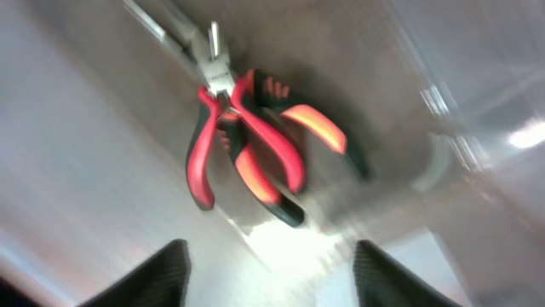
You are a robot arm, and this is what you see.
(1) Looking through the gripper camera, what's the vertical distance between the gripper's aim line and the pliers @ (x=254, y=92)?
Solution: Offset is 3.9 centimeters up.
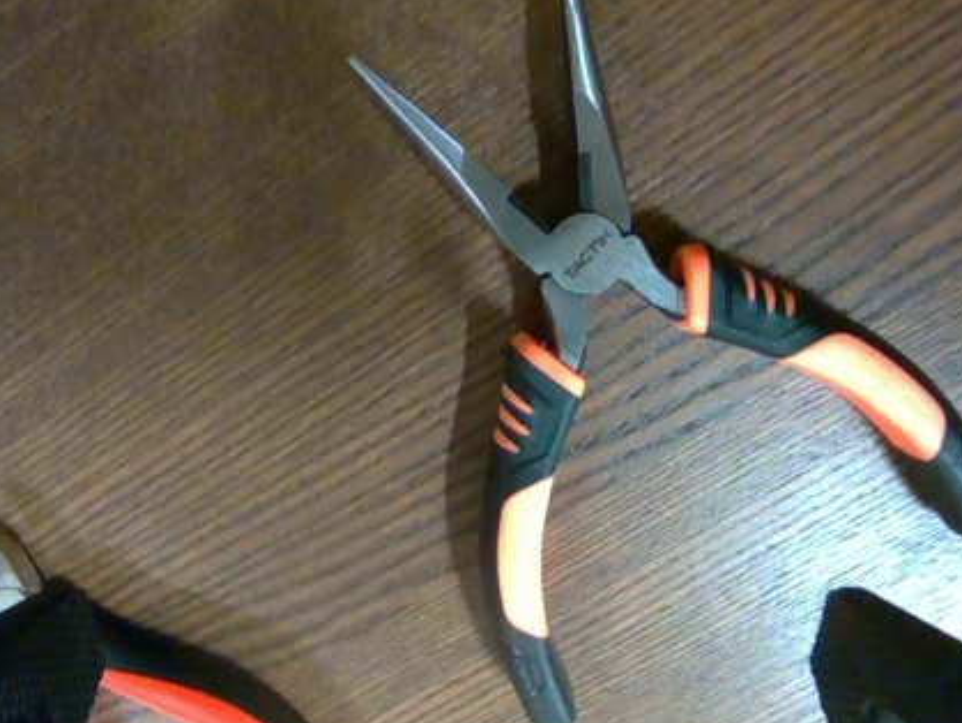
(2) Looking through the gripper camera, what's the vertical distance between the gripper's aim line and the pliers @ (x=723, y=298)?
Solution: Offset is 2.0 centimeters up.
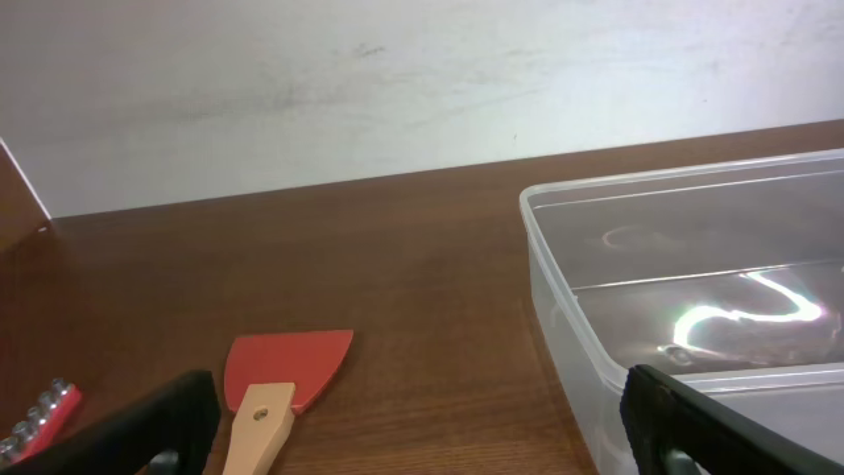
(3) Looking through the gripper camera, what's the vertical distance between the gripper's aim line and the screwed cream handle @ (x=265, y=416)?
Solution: Offset is 15.3 centimeters down.
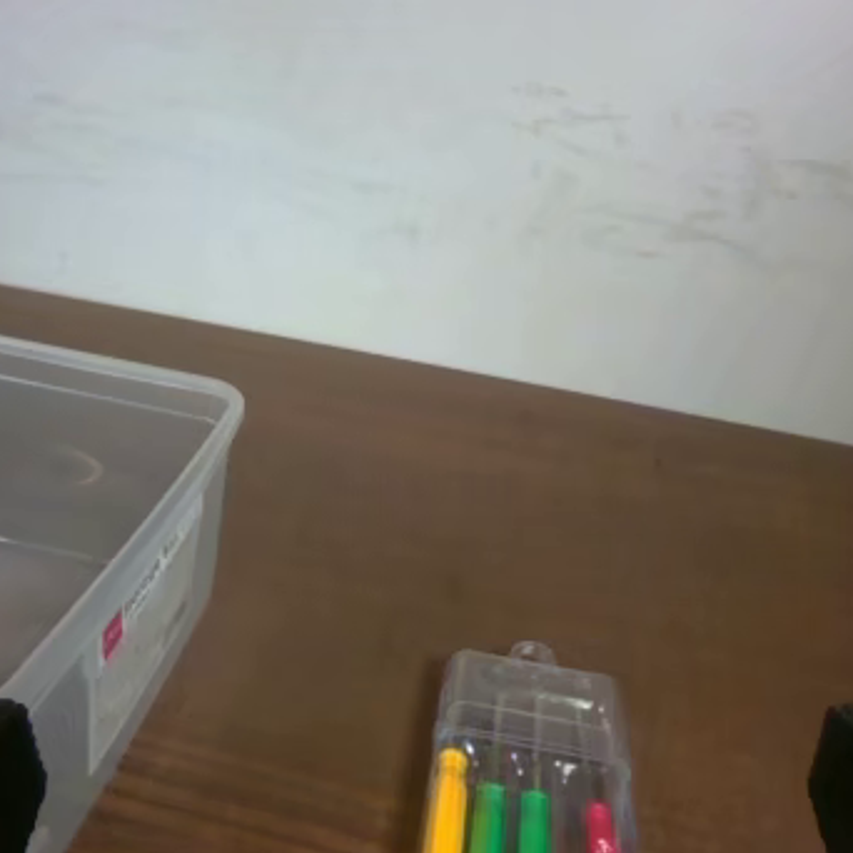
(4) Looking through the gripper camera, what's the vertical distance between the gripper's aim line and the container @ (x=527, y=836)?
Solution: Offset is 15.9 centimeters down.
